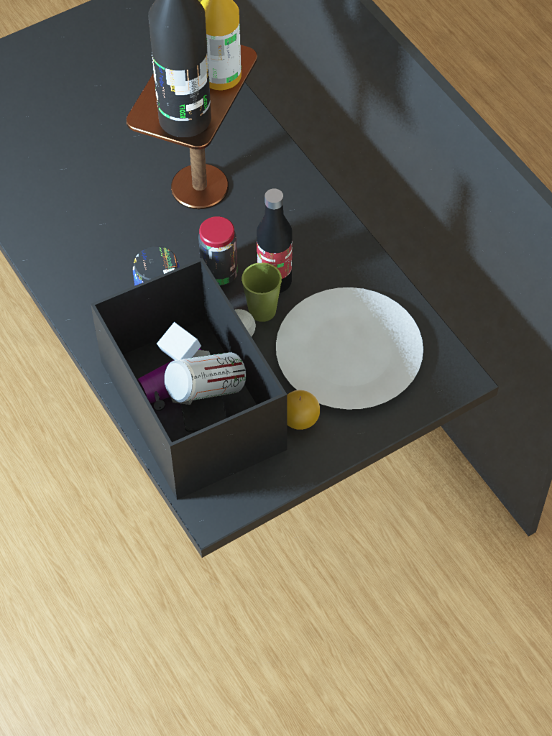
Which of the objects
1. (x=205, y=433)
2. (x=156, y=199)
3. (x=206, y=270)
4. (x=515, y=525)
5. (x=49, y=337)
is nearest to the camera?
(x=205, y=433)

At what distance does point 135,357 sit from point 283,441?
31.3 centimetres

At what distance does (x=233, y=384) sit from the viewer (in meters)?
2.42

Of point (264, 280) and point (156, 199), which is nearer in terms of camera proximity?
point (264, 280)

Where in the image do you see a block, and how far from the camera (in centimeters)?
(178, 343), 243.1 centimeters

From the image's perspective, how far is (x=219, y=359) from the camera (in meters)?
2.41

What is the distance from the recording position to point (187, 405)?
8.035ft

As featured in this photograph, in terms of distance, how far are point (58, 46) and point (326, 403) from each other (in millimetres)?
987

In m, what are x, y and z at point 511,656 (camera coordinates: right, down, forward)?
(0.474, 0.581, 3.059)

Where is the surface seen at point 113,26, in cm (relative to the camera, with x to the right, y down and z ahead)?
(-32.5, -68.2, 303.2)

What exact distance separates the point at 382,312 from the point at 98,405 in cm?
97.3

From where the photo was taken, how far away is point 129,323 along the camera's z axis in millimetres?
2532

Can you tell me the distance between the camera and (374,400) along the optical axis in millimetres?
2528

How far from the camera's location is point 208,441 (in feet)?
7.70

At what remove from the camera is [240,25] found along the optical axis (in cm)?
331.5

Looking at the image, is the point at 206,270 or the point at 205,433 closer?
the point at 205,433

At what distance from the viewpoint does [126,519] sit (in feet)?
10.61

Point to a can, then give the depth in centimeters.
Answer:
(205,376), 237.3 centimeters

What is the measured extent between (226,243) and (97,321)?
0.906 ft
